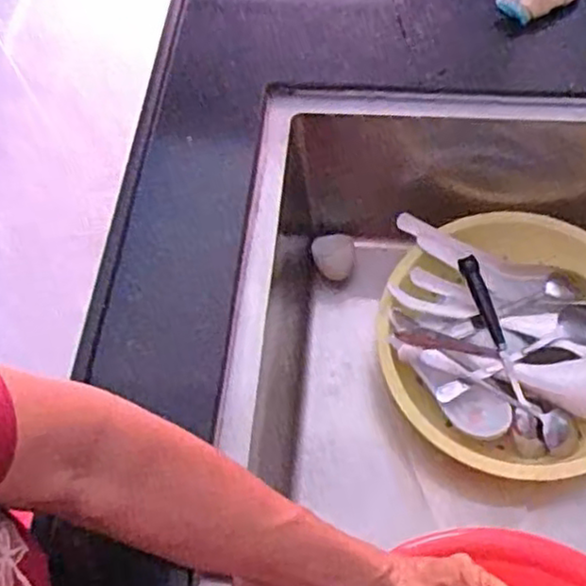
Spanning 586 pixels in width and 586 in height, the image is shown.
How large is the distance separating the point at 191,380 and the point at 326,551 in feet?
0.500

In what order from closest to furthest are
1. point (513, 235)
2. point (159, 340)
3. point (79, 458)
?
point (79, 458) < point (159, 340) < point (513, 235)

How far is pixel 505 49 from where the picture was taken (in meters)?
0.615

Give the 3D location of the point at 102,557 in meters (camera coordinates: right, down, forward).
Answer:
(-0.143, 0.199, 0.561)

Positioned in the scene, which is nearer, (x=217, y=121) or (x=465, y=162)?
(x=217, y=121)

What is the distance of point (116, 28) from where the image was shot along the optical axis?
5.913 ft

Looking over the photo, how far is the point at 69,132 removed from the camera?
1664mm

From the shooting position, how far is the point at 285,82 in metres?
0.615

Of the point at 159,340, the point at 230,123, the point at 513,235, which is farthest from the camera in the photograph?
the point at 513,235

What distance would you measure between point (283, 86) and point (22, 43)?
4.782ft

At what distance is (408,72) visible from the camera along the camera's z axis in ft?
1.993

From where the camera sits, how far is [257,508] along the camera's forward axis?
0.405 meters

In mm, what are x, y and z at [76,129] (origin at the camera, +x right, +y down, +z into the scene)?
(-500, -384, 1669)

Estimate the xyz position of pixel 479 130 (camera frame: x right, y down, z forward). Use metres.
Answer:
(0.199, -0.173, 0.736)

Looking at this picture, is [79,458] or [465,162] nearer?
[79,458]

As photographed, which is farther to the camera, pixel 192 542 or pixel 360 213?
pixel 360 213

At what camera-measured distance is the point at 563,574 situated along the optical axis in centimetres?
52.4

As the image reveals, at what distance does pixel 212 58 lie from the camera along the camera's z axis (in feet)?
2.062

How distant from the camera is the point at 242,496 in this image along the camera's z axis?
1.323 ft

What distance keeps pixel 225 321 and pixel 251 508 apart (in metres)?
0.159

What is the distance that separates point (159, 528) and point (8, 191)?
1.355 metres

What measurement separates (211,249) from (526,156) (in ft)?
1.260

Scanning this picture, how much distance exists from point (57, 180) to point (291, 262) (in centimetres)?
99.4
